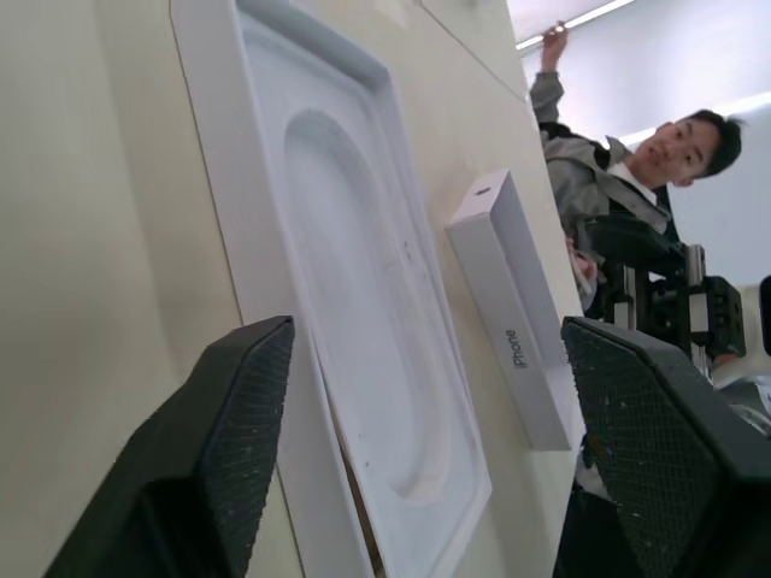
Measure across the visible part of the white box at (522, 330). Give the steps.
Physical size ≈ 19.5 cm
Edges: (473, 185), (563, 449)
Size in pixels = √((563 − 473)² + (449 − 185)²) = 279 px
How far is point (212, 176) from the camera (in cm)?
12.8
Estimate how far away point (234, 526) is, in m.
0.066
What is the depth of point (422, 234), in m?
0.207
